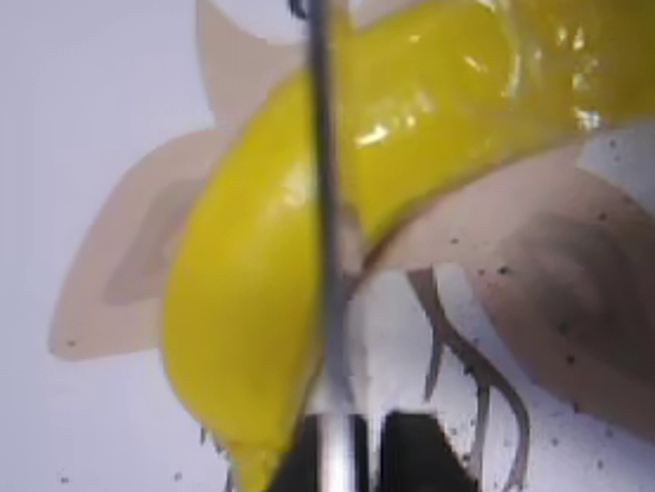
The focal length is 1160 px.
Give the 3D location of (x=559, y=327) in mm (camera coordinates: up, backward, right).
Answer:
(-16, -223, 44)

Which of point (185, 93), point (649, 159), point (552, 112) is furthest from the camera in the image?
point (185, 93)

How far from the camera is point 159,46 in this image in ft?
0.786

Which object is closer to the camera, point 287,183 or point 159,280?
point 287,183

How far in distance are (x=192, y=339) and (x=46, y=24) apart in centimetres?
8.0

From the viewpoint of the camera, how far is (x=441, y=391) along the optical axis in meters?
0.230

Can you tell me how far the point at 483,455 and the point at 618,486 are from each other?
0.085ft

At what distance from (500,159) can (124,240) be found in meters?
0.087

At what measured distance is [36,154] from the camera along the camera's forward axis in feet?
0.817

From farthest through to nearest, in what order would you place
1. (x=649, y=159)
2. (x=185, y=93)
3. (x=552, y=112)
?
1. (x=185, y=93)
2. (x=649, y=159)
3. (x=552, y=112)

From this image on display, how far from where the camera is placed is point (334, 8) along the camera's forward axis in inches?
9.03

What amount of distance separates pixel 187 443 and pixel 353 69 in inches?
3.64

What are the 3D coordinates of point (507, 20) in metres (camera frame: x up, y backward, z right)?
(0.037, -0.189, 0.030)

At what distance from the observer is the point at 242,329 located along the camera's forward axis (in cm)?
21.0

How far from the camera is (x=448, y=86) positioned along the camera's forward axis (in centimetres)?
19.2

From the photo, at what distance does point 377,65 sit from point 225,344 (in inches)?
2.27

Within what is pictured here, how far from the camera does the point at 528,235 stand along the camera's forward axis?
0.731 feet

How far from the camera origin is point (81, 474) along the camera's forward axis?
0.252 meters

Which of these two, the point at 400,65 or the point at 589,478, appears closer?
the point at 400,65

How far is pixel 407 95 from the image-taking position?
0.636 feet

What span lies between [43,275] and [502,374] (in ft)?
0.327

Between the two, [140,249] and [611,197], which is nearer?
[611,197]

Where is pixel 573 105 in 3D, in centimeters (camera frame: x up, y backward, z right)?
(2.3, -19.0, 4.1)
